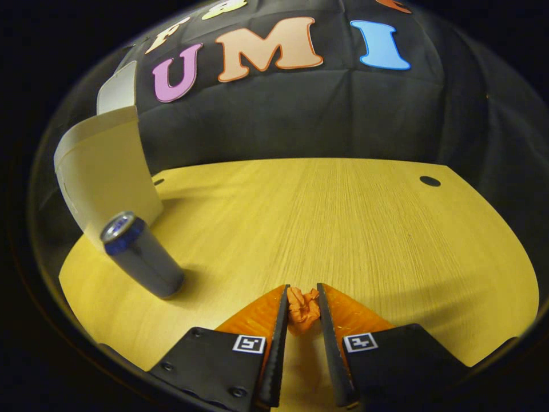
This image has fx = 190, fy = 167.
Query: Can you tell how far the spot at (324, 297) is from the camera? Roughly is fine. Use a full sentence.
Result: Looking through the camera, the spot at (324, 297) is about 12 cm away.
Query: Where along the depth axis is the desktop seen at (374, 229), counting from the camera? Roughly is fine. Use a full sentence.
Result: The camera depth at the desktop seen at (374, 229) is 24 cm.
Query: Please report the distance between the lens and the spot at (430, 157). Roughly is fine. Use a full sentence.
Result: The spot at (430, 157) appears at a camera distance of 48 cm.
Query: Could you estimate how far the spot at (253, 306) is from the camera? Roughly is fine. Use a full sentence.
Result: Relative to the camera, the spot at (253, 306) sits at a depth of 11 cm.
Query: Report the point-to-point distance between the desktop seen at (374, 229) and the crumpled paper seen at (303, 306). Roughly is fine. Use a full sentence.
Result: The direct distance between the desktop seen at (374, 229) and the crumpled paper seen at (303, 306) works out to 18 cm.
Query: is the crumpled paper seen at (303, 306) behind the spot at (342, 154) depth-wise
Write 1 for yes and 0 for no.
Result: 0
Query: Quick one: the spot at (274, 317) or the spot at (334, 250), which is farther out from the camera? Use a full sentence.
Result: Measured from the camera, the farther of the spot at (334, 250) and the spot at (274, 317) is the spot at (334, 250).
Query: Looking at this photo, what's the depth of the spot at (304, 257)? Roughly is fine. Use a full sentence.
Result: Seen from the camera, the spot at (304, 257) lies at a depth of 22 cm.
